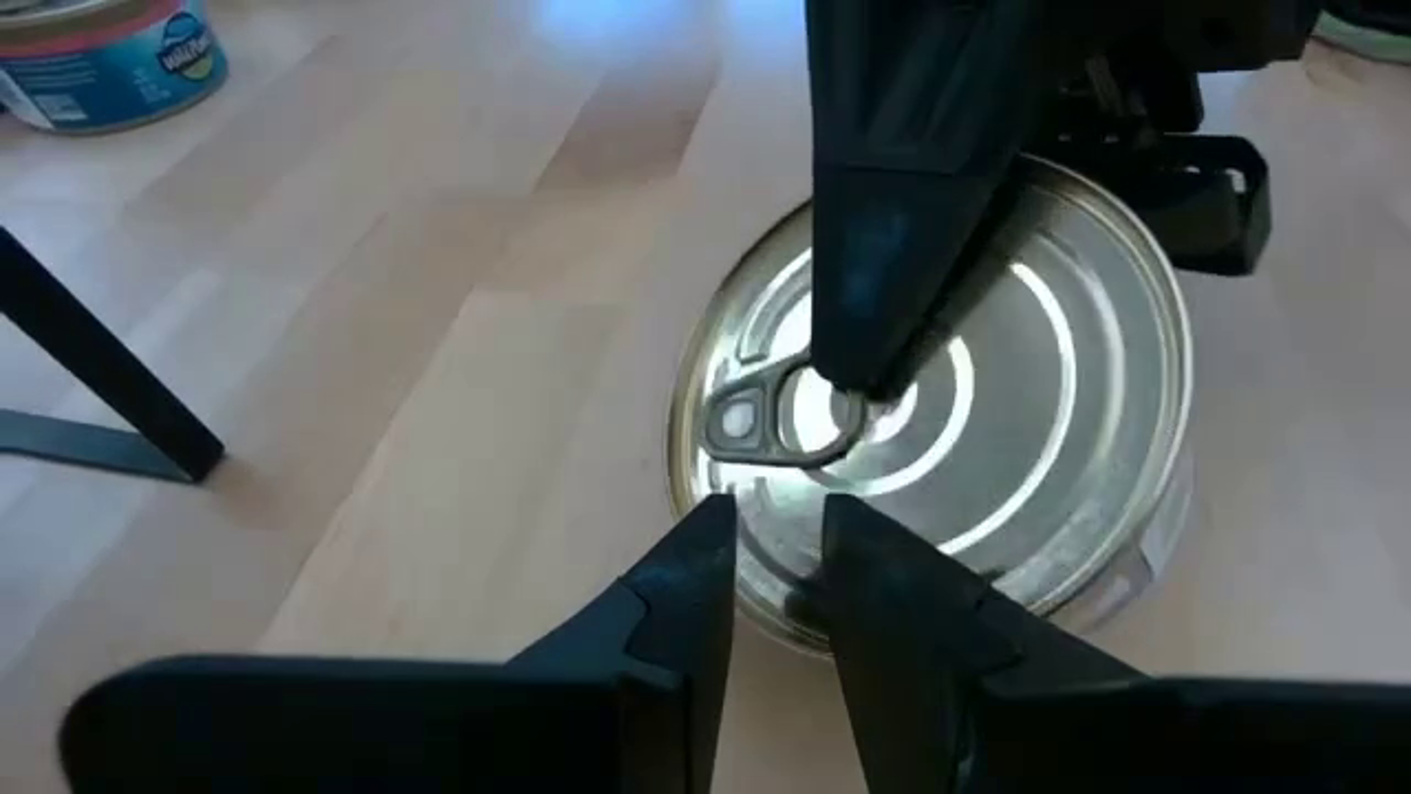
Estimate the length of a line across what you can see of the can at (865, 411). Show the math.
Physical size ≈ 8.4 cm
Opposite edges: (669, 430), (1189, 382)
Size in pixels = √((1189 - 669)² + (430 - 382)²) = 522 px
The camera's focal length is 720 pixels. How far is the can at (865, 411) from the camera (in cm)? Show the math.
Distance from the camera = focal length × physical size / size in pixels = 720 × 8.4 / 522 = 11.6 cm
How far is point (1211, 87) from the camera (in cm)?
27.0
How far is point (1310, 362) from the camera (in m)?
0.187
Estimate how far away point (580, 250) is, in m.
0.223
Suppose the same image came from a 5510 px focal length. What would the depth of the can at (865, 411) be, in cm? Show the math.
Distance from the camera = focal length × physical size / size in pixels = 5510 × 8.4 / 522 = 88.7 cm
